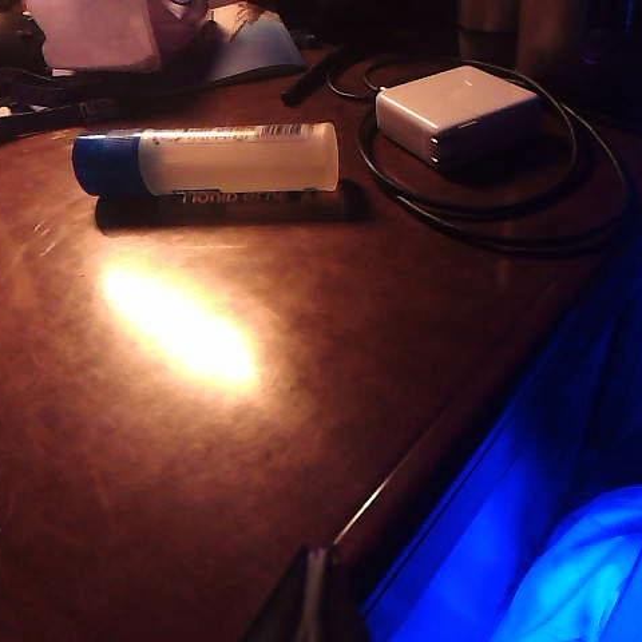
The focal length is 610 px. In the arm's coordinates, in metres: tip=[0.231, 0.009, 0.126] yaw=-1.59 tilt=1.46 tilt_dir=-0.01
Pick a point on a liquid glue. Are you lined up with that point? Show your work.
Liquid glue: at (206, 159)
Where the gripper would land if lowered vertically: below the image
Gap right in the image ~ -0.096 m
Gap up in the image ~ 0.271 m
Image right, in the arm's axes = (cos(yaw), sin(yaw)) = (cos(-1.59), sin(-1.59)) = (-0.019, -1.000)
Image up, in the arm's axes = (-sin(yaw), cos(yaw)) = (1.000, -0.019)
Move = gap right * image right + gap up * image up = -0.096 * (-0.019, -1.000) + 0.271 * (1.000, -0.019) = (0.273, 0.091) m
Target = tip + move = (0.231, 0.009) + (0.273, 0.091) = (0.504, 0.100) m
Length of the move = sqrt(0.273**2 + 0.091**2) = 0.288 m
Lined up (within 0.02 m)? 0.288 >= 0.02, so no
